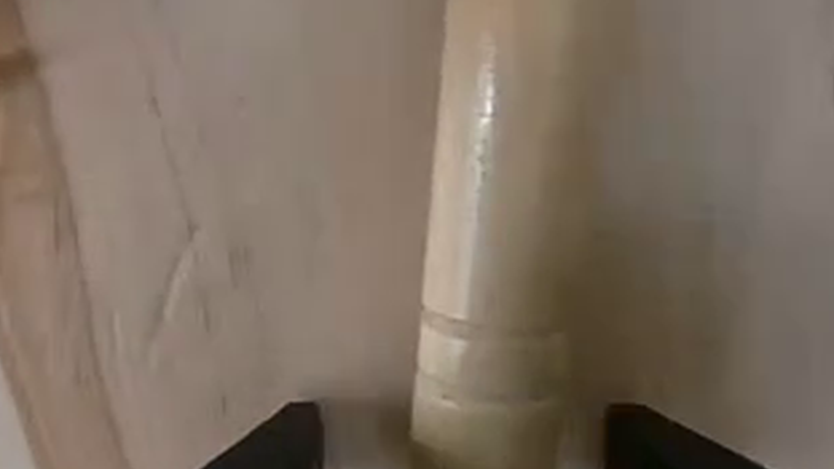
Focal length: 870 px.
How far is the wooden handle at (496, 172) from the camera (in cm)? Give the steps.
Real size ≈ 1.5 cm
Edge pixels: (436, 167), (580, 180)
Size in pixels = √((580 - 436)² + (180 - 167)²) = 145 px
Depth = focal length × real size / size in pixels = 870 × 1.5 / 145 = 9.0 cm
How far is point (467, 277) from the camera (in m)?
0.09
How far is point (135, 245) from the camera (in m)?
0.10
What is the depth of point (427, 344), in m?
0.10
